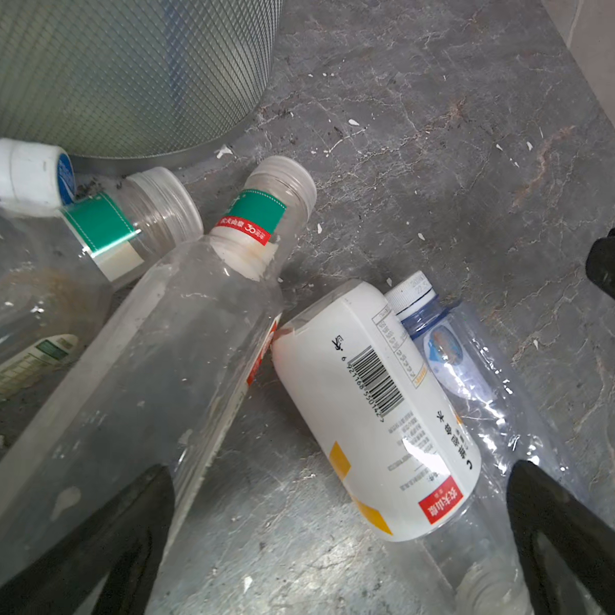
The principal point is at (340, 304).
If the gripper had to move its fingertip point to the white printed label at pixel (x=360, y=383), what x, y, z displacement in centimetres along the camera axes (x right, y up, z backward) would that be?
=> (0.9, 1.4, -5.3)
Express the white-labelled bottle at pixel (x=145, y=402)'s location in a fingertip-centered frame whose axes match the camera (x right, y up, z backward). Units: centimetres.
=> (-7.0, 1.3, -3.0)
